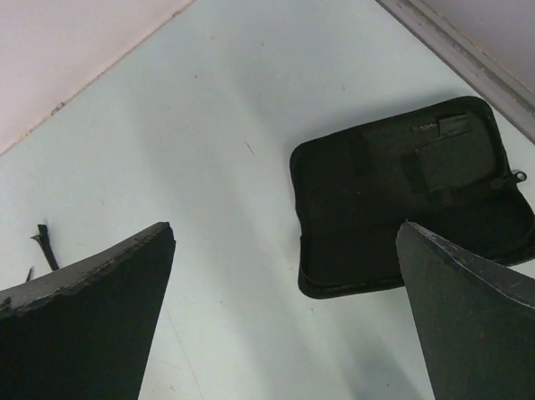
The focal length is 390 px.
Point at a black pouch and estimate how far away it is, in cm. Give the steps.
Location: (413, 166)
Opposite edges: (298, 217), (523, 173)
Apparent size = sqrt((523 - 298)**2 + (217 - 173)**2) = 229 px
Real size ~ 22.6 cm
Depth = focal length * real size / apparent size = 390 * 22.6 / 229 = 38.5 cm
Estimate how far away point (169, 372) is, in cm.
42.7
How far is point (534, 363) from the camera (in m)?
0.068
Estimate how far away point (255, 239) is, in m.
0.444
